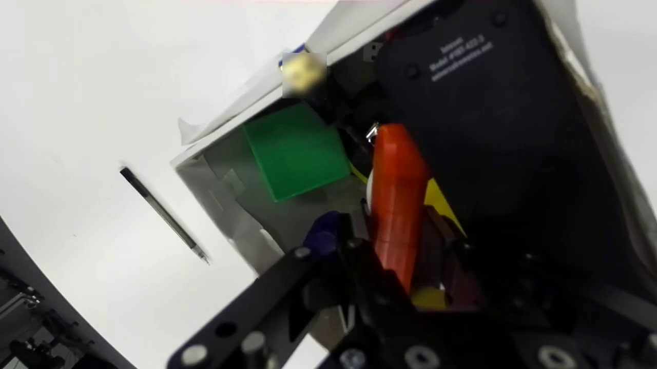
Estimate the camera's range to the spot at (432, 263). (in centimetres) approx. 14 cm
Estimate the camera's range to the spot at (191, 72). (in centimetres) approx. 29 cm
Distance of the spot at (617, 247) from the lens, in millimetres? approx. 112 mm
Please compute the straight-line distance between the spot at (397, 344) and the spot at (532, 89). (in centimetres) approx. 8 cm
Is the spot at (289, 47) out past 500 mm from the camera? no
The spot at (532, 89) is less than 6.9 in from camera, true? yes
